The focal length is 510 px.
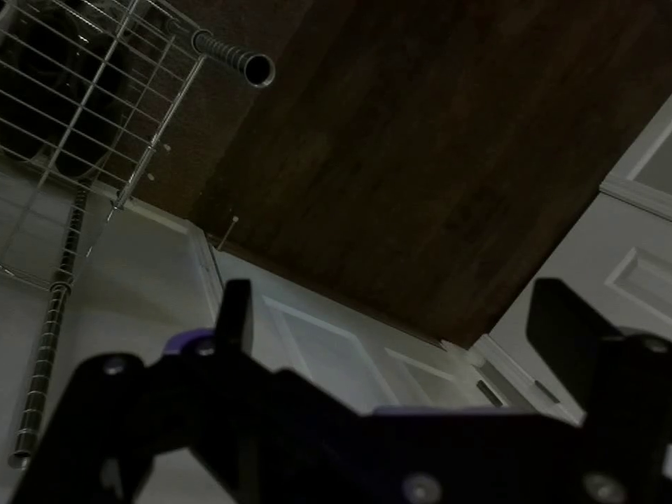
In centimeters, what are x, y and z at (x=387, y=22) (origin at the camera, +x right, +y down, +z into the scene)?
(12.6, -57.1, 129.4)

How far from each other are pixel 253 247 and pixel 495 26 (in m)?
0.881

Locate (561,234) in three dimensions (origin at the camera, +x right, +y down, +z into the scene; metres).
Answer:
(0.772, -0.059, 1.838)

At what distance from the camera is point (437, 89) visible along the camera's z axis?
143.2 centimetres

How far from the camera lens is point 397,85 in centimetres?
138.5

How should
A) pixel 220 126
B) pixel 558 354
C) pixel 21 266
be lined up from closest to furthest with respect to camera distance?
1. pixel 558 354
2. pixel 21 266
3. pixel 220 126

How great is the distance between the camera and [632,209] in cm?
168.8

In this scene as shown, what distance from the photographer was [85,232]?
0.943 meters

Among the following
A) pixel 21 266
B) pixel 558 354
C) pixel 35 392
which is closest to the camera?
pixel 558 354

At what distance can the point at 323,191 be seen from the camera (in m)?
1.457

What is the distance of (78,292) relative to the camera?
0.769 m

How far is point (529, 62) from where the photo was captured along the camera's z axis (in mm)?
1487

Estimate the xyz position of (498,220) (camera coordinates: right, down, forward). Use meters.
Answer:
(0.524, -0.102, 1.717)

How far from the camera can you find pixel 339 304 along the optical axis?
1.567m

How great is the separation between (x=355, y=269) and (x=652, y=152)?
1.014 metres

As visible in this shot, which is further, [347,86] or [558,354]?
[347,86]

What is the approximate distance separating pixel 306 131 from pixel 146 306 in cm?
69.7

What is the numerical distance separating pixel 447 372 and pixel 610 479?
61.72 inches

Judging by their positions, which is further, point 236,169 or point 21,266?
point 236,169

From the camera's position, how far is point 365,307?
1.697 meters

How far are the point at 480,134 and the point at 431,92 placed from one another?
21.9 cm

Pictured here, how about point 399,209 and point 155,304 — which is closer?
point 155,304

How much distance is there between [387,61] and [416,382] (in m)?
0.836
